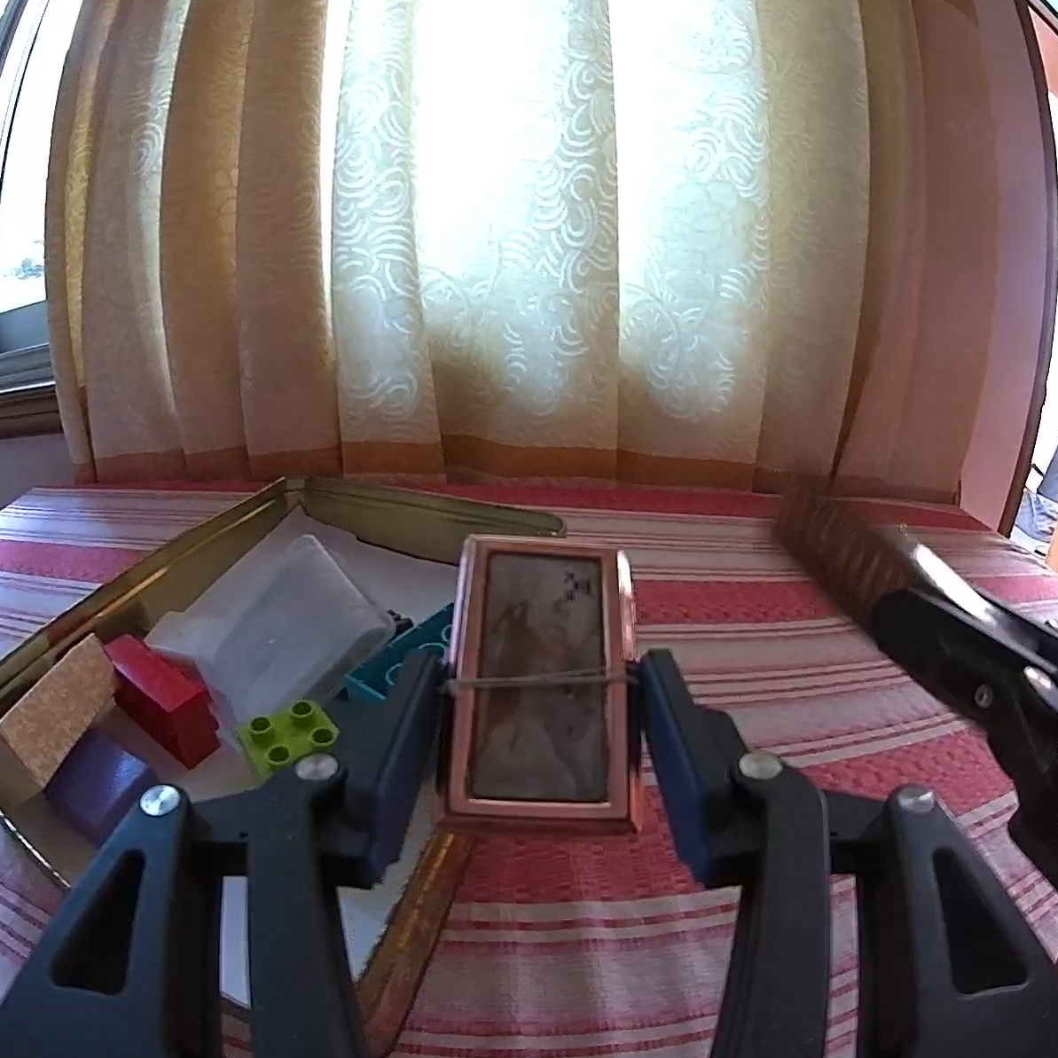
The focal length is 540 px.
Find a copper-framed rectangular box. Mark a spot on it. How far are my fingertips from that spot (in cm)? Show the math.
Where the fingertips would meet: at (536, 667), depth ~ 13.1 cm
Copper-framed rectangular box: at (462, 810), depth ~ 9.4 cm
Ahead = object depth - fingertip depth = 9.4 - 13.1 = -3.7 cm
Right of the fingertips ~ -1.4 cm
Down from the fingertips ~ 2.0 cm
Straight-line distance = sqrt(ahead**2 + right**2 + down**2) = sqrt((-3.7)**2 + (-1.4)**2 + 2.0**2) = 4.4 cm
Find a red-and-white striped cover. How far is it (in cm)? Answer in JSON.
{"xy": [576, 958], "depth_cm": 13.0}
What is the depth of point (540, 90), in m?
0.337
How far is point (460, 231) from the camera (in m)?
0.422
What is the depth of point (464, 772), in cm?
9.8
